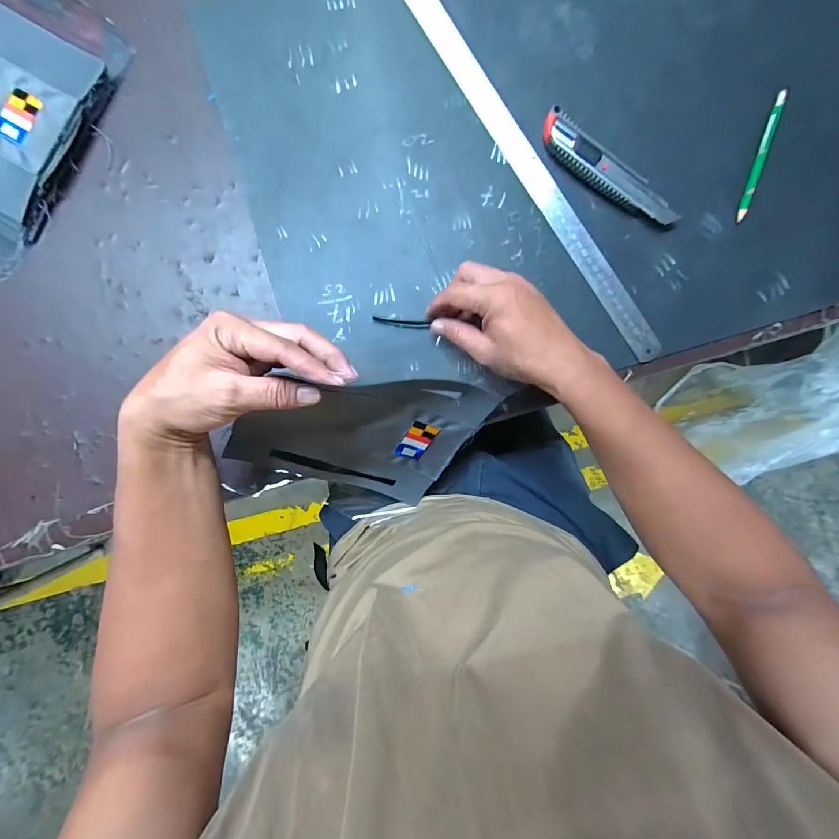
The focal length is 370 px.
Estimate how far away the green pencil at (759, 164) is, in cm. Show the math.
Edge pixels: (784, 88), (738, 224)
Actual size across the view: about 15.0 cm
Size in the image = sqrt((784 - 738)^2 + (224 - 88)^2) = 144 px
Distance from the camera = focal length * actual size / size in the image = 370 * 15.0 / 144 = 38.5 cm
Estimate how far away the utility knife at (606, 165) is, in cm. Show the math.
Edge pixels: (544, 121), (671, 227)
Actual size across the view: about 16.9 cm
Size in the image = sqrt((671 - 544)^2 + (227 - 121)^2) = 165 px
Distance from the camera = focal length * actual size / size in the image = 370 * 16.9 / 165 = 37.9 cm
